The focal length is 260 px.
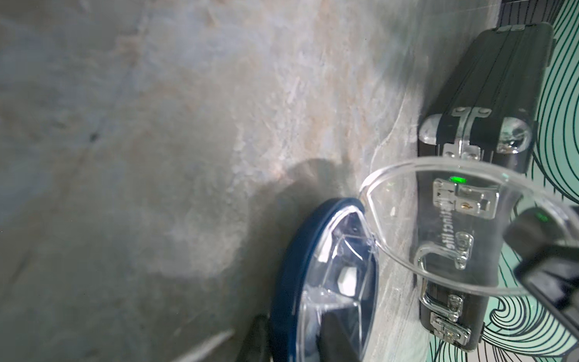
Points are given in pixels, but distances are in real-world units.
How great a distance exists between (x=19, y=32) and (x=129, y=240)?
0.041 m

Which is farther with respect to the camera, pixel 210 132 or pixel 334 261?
pixel 334 261

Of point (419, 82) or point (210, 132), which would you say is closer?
point (210, 132)

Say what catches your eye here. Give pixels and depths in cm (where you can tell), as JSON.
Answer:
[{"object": "black case", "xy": [490, 78], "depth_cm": 20.0}, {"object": "clear lid", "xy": [401, 218]}, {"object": "dark blue pillbox", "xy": [289, 279], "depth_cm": 9.2}]

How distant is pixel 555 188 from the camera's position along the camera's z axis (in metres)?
0.404

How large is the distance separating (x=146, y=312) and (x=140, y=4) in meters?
0.068

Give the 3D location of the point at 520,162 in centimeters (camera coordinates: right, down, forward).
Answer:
(15.1, -1.2, 16.5)

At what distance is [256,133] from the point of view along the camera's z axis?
0.271 ft

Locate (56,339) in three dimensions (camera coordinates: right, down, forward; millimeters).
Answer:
(-48, 30, 55)

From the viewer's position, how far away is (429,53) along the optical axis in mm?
189

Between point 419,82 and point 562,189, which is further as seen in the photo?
point 562,189

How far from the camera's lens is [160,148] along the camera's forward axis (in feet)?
0.204

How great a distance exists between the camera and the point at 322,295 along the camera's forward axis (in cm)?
10.0

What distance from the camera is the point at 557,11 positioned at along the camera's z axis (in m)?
0.373

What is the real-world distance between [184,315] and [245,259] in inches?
0.91

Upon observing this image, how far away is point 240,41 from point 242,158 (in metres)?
0.031

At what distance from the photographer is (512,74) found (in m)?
0.197

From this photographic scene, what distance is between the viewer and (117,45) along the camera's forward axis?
0.053 m
